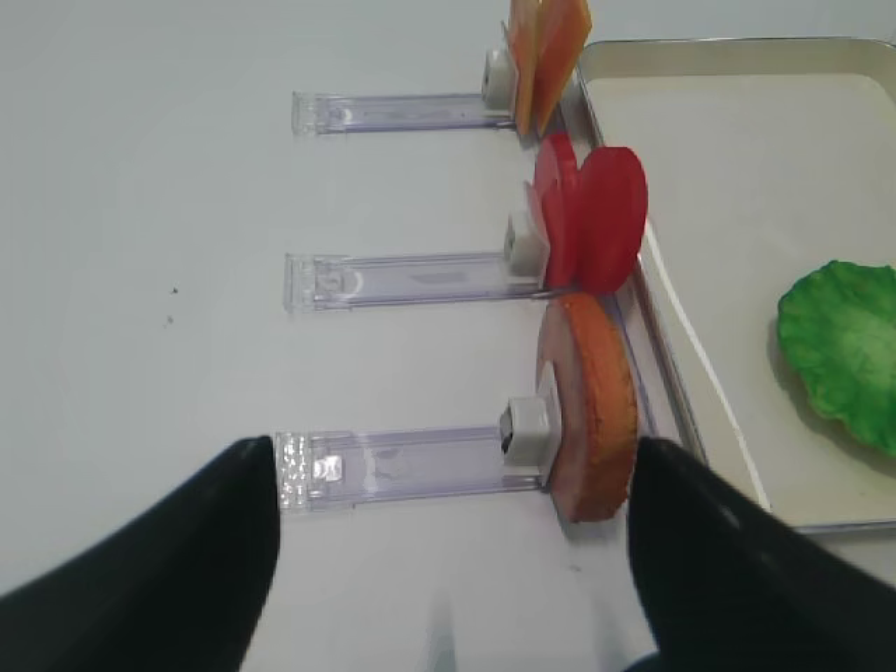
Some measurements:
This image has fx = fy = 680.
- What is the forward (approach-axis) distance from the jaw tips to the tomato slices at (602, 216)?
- 22.9 centimetres
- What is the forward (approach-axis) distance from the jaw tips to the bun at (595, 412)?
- 11.6 centimetres
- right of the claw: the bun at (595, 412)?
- Yes
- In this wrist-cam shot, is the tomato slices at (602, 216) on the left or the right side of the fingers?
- Right
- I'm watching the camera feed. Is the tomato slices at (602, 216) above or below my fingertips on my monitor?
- Above
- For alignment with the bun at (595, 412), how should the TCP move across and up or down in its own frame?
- Right 5.4 centimetres / down 5.8 centimetres
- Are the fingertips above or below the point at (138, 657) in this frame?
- Above
